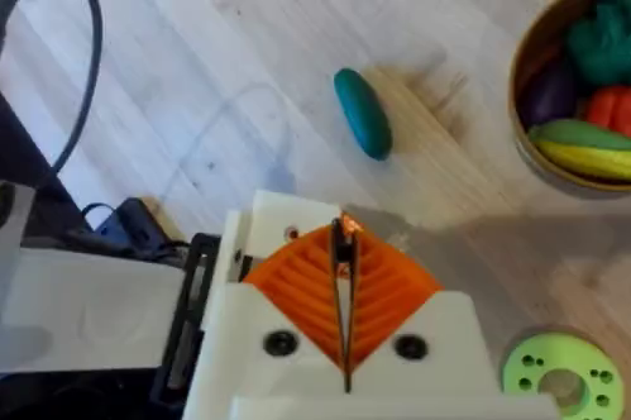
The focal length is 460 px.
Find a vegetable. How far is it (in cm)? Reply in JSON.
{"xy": [363, 113], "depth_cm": 40.2}
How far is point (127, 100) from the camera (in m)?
0.509
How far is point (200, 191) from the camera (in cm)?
48.2
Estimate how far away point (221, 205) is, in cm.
47.5
